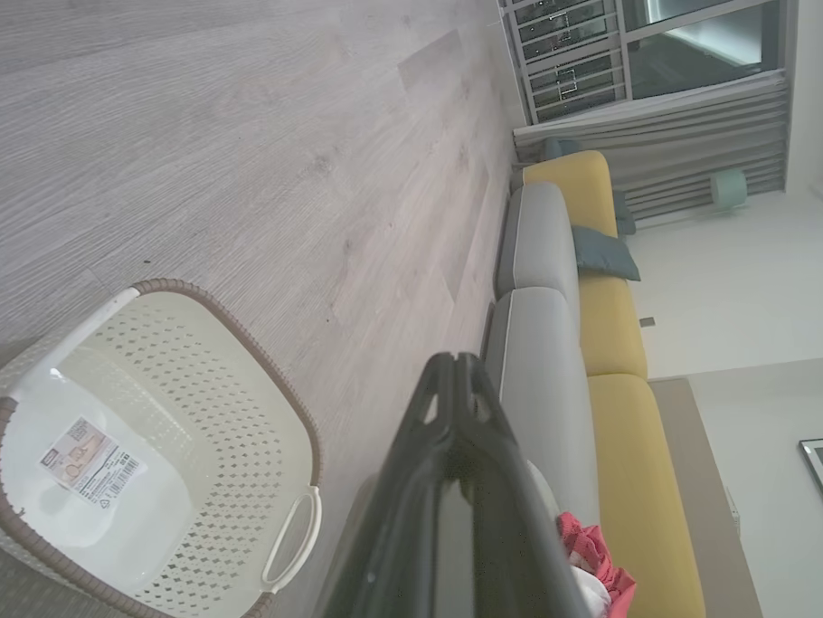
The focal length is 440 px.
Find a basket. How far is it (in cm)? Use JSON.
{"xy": [203, 390], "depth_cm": 49.2}
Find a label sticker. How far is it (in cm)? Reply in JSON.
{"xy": [88, 461], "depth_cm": 41.8}
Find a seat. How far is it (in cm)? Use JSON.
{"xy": [537, 380], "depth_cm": 155.5}
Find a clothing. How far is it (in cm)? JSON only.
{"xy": [591, 556], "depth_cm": 72.8}
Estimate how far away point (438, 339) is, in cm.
138.8
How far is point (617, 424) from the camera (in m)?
2.047
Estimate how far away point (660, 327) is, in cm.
313.1
